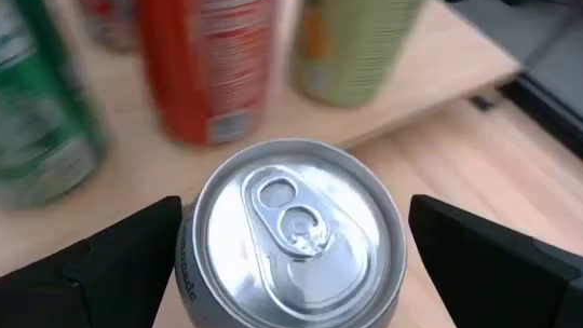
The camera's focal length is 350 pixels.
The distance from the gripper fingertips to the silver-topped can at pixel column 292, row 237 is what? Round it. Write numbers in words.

two centimetres

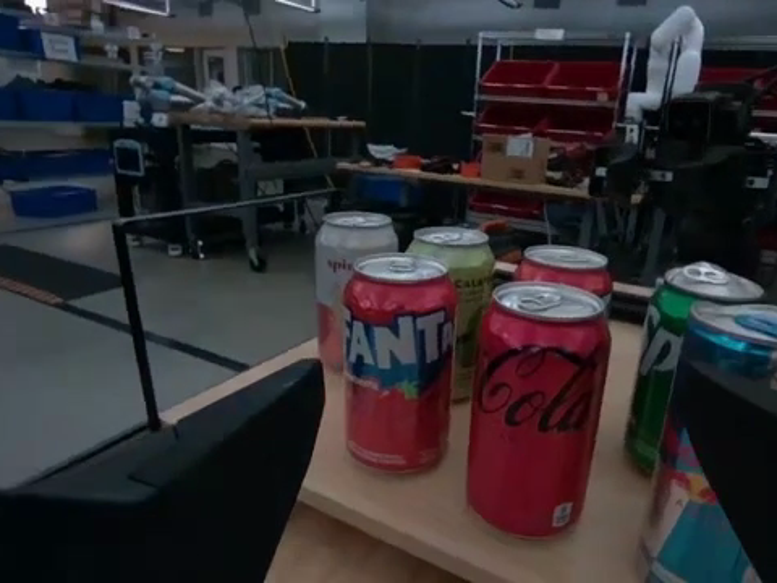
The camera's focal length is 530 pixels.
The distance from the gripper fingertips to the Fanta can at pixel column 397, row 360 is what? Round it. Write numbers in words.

eighteen centimetres

